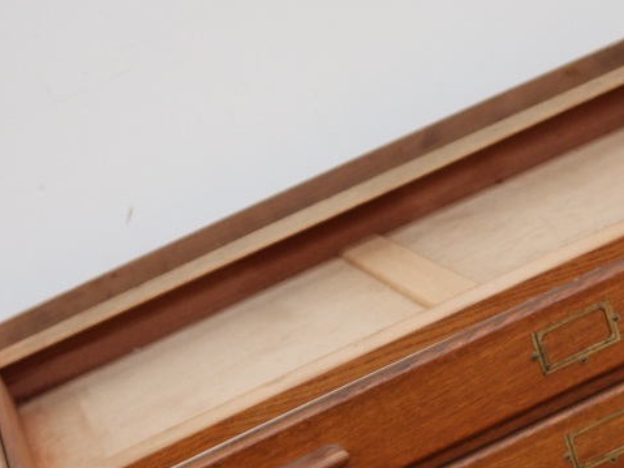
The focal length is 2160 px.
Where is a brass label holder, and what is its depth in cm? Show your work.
Pixel: (577, 336)
Edge pixels: (534, 359), (619, 314)
Size in the image = √((619 - 534)² + (359 - 314)²) = 96 px
True size ≈ 8.0 cm
Distance = focal length × true size / size in the image = 2160 × 8.0 / 96 = 180.0 cm
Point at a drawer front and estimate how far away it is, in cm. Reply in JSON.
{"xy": [539, 357], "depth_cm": 180.6}
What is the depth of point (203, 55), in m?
2.380
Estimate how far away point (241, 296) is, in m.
2.212
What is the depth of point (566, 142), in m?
2.256
